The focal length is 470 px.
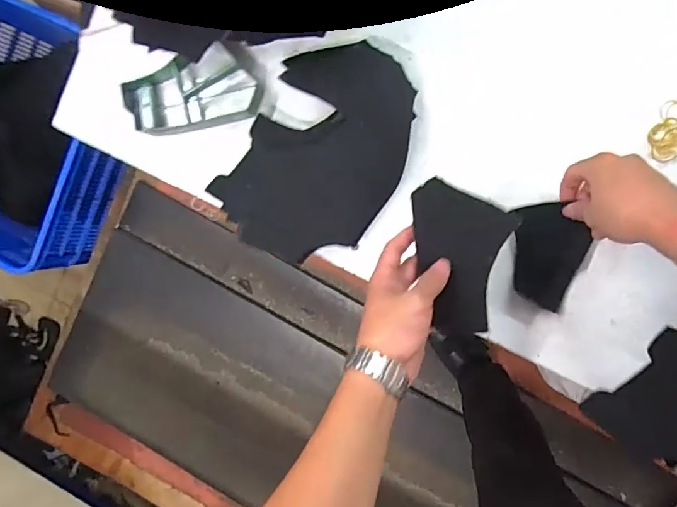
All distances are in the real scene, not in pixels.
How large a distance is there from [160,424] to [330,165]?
111.6 centimetres

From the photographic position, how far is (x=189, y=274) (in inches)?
50.08

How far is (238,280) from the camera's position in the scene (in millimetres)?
1249

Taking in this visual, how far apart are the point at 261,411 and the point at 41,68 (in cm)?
105.1

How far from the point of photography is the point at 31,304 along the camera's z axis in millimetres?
1477

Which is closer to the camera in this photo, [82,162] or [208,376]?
[82,162]

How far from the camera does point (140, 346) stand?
1.300 metres

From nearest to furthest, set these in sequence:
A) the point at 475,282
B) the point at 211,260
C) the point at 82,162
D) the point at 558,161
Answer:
the point at 475,282, the point at 558,161, the point at 82,162, the point at 211,260

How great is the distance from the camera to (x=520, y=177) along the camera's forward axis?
53.7cm

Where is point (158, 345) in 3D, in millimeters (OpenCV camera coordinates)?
(-494, 251, 1288)

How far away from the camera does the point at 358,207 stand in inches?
21.66

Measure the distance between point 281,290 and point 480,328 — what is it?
0.821m

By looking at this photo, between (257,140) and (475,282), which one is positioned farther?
(257,140)

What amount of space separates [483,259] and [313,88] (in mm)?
280

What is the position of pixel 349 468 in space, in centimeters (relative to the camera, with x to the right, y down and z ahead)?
(0.8, 15.2, 32.9)

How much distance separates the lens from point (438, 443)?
1312 mm

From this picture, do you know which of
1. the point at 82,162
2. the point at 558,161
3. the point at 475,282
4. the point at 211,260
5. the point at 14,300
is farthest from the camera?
the point at 14,300

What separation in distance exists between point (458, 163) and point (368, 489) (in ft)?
1.208

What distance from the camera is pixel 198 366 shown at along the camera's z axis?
1.235m

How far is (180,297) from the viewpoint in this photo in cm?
127.9

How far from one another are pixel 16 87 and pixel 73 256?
0.439 meters

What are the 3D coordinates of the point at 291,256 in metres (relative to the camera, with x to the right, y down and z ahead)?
(-0.058, 0.003, 0.573)

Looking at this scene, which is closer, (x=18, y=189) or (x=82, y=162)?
(x=82, y=162)
